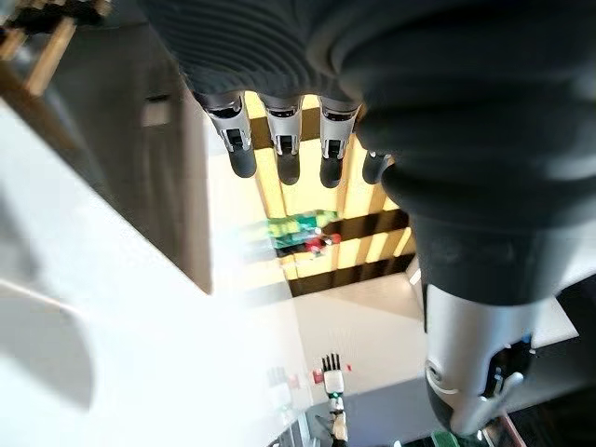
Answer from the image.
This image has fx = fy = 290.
Pixel x=81, y=371 has a depth from the camera of 7.5 centimetres.
Pixel x=235, y=78 has a depth from the camera of 8.4 centimetres.
Pixel x=202, y=76 has a depth from the camera of 8.6 centimetres.
Pixel x=224, y=131 has a depth from the camera of 14.0 centimetres.
